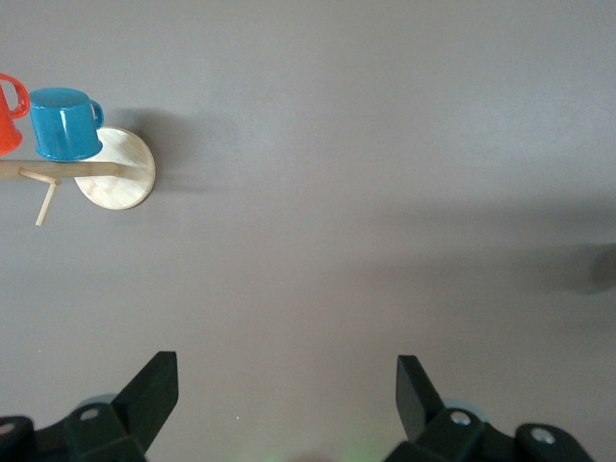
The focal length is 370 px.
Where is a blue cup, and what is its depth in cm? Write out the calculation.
Position in the image: (67, 119)
Edge pixels: (66, 89), (66, 161)
Size in pixels = 161 - 89 = 72 px
Actual size ~ 8.8 cm
Distance from the camera = focal length * actual size / size in pixels = 370 * 8.8 / 72 = 45.2 cm
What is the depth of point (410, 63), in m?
0.558
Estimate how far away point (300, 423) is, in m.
0.675
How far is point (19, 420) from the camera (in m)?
0.101
